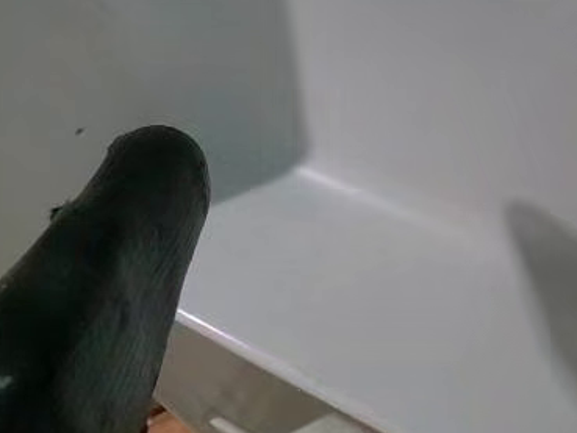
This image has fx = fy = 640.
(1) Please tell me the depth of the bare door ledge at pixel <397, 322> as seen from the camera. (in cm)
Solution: 18.0 cm
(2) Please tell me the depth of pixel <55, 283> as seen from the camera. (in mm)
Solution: 66 mm
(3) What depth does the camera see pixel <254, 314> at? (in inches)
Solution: 7.5 in
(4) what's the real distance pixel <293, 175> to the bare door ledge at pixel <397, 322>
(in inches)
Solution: 2.4 in
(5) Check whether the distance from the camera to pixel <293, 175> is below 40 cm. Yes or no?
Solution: yes
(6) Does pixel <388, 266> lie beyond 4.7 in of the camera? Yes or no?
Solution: yes
